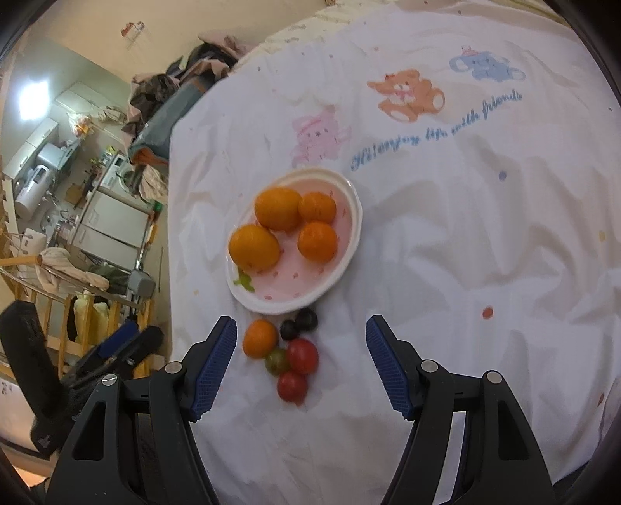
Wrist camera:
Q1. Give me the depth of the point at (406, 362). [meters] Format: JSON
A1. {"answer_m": 0.077}

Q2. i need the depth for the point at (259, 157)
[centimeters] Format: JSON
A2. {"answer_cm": 40.7}

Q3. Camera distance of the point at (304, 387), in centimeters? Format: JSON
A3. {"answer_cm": 20.9}

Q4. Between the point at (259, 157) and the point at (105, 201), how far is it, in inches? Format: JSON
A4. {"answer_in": 101.4}

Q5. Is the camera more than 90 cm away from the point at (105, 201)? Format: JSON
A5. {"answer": true}

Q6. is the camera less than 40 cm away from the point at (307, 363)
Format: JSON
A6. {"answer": true}

